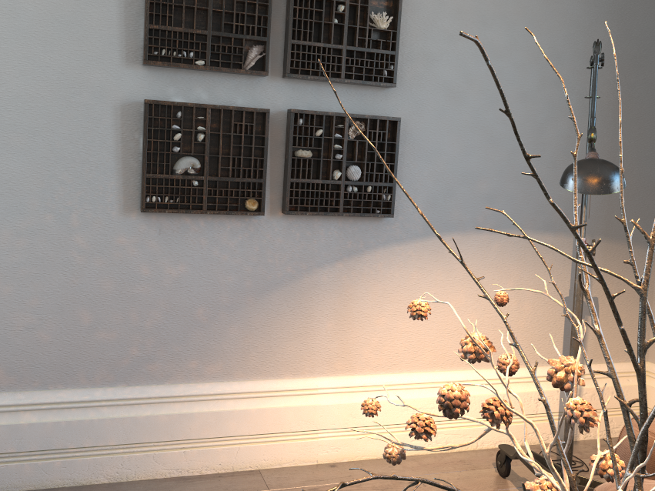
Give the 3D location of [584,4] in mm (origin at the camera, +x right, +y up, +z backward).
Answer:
(1176, 1103, -3083)

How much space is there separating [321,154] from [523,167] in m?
0.98

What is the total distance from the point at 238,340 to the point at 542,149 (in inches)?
63.0

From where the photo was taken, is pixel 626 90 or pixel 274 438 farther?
pixel 626 90

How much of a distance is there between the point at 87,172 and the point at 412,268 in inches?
54.4

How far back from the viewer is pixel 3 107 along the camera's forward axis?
7.86ft

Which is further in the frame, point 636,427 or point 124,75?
point 124,75

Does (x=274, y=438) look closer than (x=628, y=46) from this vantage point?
Yes

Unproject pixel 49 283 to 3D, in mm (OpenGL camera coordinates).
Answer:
(-1017, -139, -2507)

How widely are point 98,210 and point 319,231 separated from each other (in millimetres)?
864

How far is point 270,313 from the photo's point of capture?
278 cm

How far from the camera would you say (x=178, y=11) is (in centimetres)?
252

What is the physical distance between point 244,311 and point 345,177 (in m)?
0.68

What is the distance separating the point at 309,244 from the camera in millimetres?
2798

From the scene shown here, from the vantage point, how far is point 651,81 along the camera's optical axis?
324cm

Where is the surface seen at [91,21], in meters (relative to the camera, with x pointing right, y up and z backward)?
(-0.86, 0.81, -2.45)

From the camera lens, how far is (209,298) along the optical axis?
8.84 ft

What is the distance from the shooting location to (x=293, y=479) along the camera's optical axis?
2707 mm

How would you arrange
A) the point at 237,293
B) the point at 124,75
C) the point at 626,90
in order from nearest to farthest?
the point at 124,75, the point at 237,293, the point at 626,90

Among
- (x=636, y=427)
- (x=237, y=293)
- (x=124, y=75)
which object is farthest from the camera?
(x=237, y=293)

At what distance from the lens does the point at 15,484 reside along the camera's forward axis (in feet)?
8.23

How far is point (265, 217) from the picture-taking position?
2729 millimetres

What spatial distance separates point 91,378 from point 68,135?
910 millimetres
